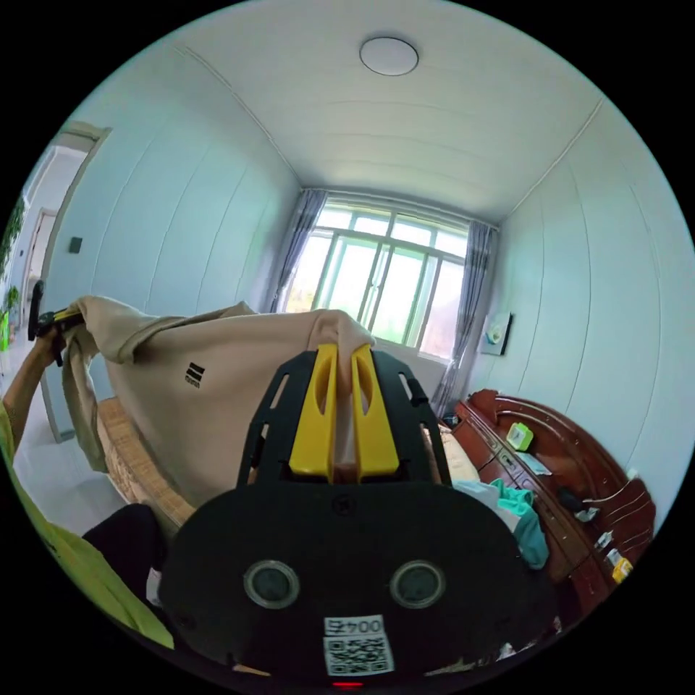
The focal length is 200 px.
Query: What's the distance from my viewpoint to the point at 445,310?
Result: Approximately 2.49m
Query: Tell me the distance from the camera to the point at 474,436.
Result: Approximately 1.43m
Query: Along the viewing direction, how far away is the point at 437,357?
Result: Approximately 2.50m
